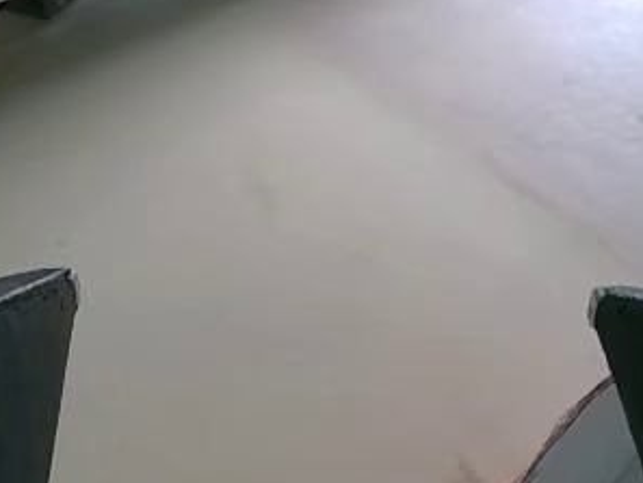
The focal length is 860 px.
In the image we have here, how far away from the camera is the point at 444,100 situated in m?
0.37

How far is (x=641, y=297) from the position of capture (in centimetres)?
9.5

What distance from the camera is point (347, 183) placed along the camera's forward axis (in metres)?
0.33

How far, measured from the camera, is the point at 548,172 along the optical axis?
334 mm

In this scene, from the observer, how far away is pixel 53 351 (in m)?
0.09

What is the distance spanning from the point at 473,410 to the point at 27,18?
31.2cm

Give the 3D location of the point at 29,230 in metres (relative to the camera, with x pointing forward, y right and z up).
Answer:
(0.322, -0.112, 0.004)

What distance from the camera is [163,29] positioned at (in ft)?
1.38

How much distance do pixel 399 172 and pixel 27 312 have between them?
10.31 inches

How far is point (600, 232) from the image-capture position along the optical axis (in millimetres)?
309

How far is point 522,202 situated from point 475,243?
1.15 inches

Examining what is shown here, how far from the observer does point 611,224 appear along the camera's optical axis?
1.025ft

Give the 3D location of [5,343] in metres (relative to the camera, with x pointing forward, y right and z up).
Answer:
(0.076, -0.029, -0.009)

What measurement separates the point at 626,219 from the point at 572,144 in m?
0.04

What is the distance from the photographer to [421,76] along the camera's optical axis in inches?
15.14

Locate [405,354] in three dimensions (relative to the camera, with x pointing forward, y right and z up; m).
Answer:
(0.269, 0.026, -0.035)

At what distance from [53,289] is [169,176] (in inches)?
9.77
